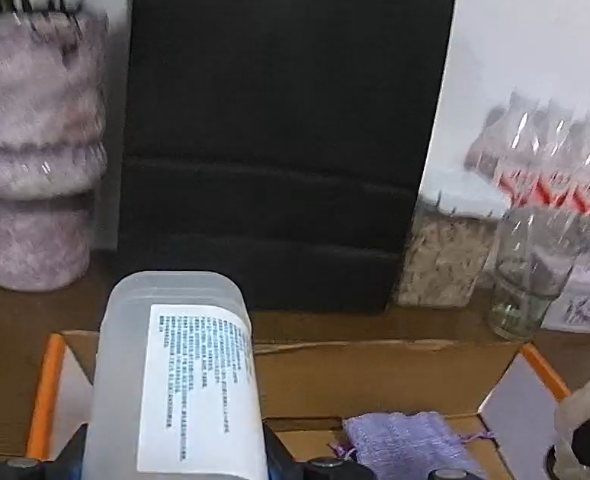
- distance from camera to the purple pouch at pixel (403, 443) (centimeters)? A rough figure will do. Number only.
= 36
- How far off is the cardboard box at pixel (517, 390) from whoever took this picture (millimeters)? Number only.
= 391
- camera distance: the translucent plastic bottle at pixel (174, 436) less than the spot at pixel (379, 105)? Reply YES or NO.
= YES
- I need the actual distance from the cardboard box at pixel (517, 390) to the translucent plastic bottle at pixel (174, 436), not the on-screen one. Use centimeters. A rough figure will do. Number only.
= 35
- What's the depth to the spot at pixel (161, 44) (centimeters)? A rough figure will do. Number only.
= 41
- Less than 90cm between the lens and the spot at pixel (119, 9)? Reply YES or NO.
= YES
